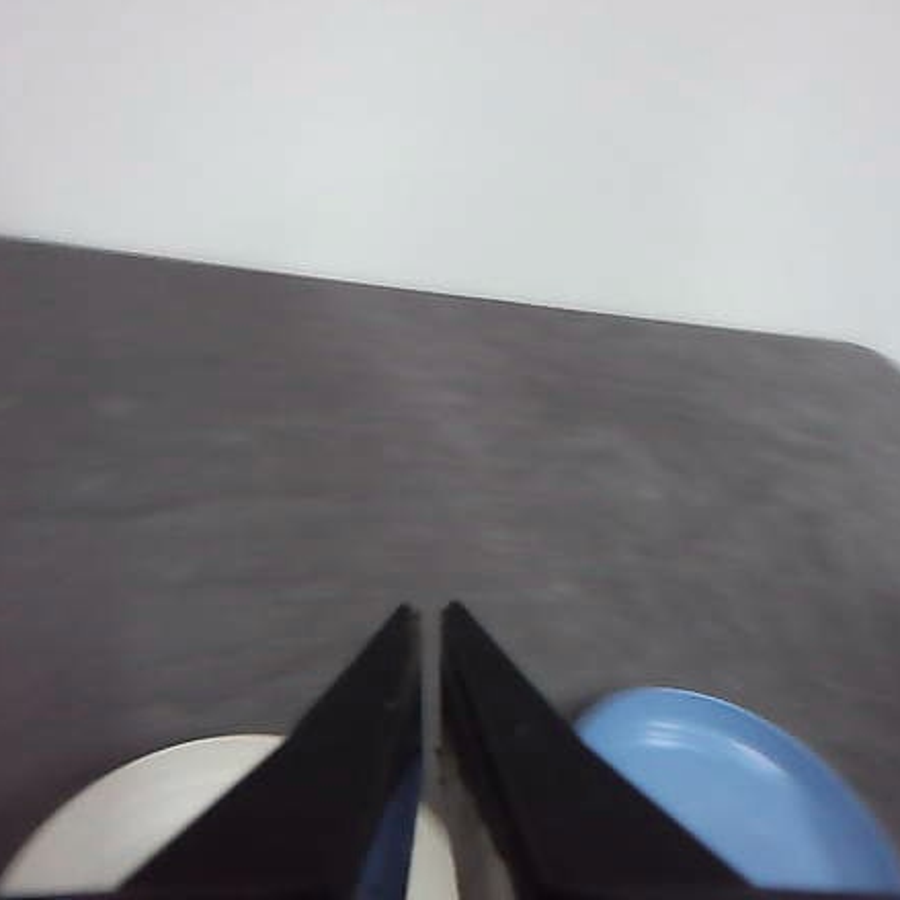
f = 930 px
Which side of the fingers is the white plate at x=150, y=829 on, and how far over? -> 121 mm left
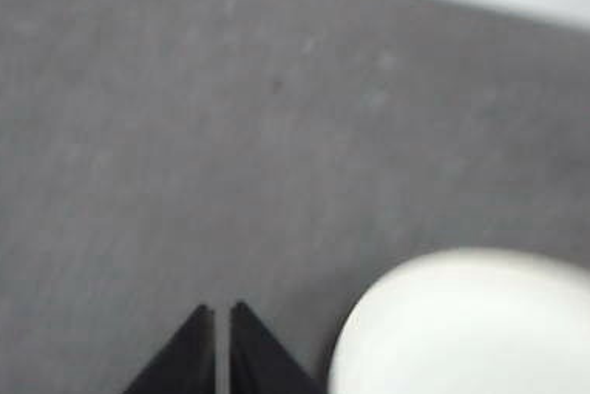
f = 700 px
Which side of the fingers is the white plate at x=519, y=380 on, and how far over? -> 129 mm right
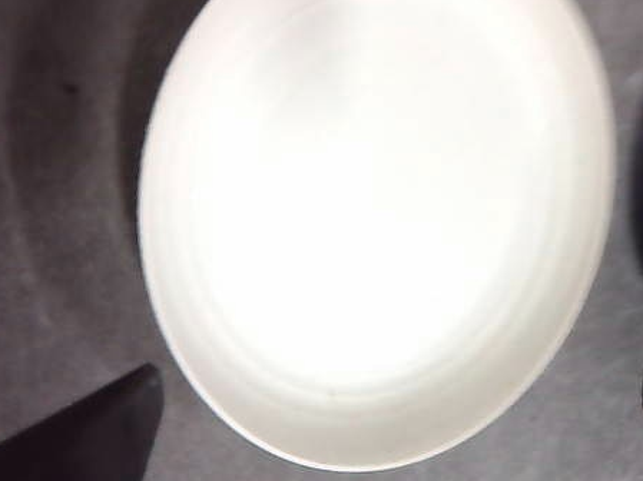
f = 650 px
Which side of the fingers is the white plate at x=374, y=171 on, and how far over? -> 13 mm left
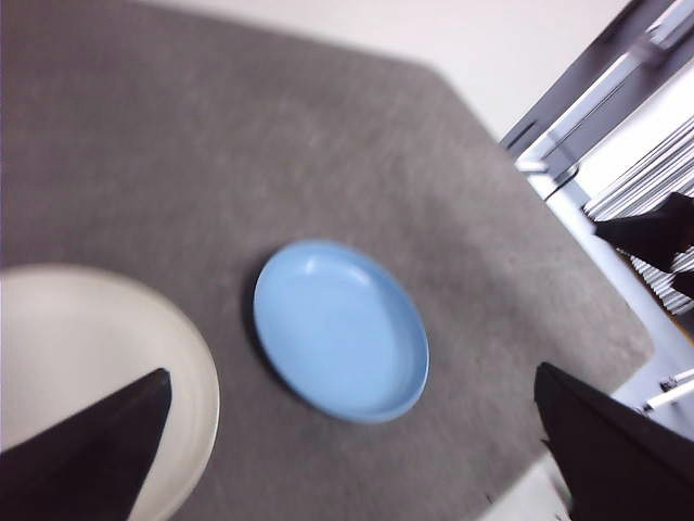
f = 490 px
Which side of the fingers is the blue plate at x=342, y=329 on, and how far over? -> 15 mm left
